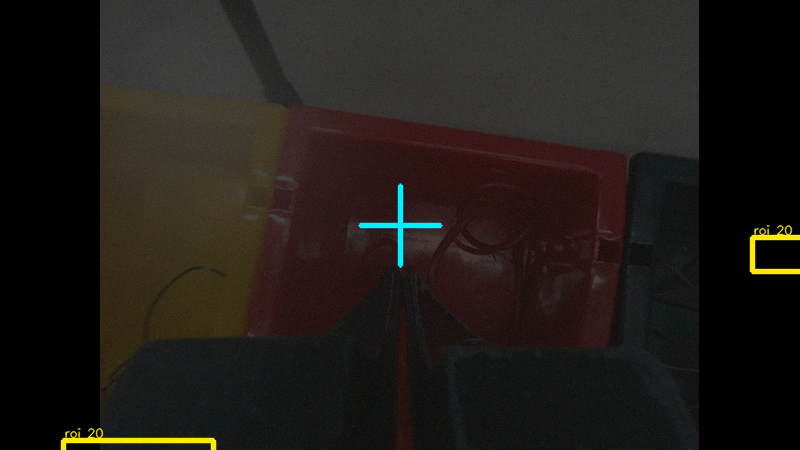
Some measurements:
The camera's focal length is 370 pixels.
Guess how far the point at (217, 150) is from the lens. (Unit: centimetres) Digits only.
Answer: 17.3
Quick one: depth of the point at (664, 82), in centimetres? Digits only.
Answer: 20.3
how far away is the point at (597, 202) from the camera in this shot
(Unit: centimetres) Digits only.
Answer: 12.2
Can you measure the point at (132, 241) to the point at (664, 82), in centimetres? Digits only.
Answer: 31.3
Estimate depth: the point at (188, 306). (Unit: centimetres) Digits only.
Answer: 20.5
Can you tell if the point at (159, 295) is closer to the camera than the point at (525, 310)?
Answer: nope
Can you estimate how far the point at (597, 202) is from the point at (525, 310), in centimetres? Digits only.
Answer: 7.4
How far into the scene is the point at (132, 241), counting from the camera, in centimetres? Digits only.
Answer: 20.7
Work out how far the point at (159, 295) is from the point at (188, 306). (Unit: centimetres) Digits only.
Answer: 1.9
